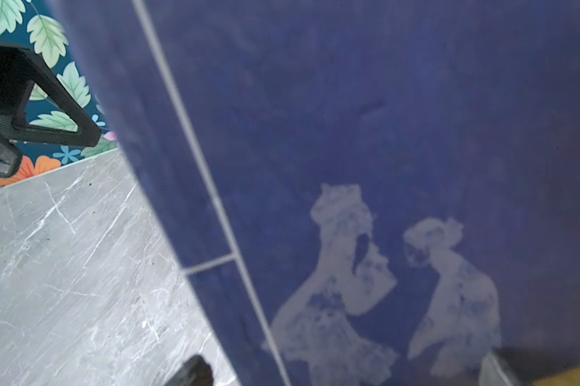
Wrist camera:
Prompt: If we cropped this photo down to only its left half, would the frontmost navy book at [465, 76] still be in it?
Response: no

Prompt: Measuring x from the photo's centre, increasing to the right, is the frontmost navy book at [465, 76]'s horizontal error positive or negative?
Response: positive

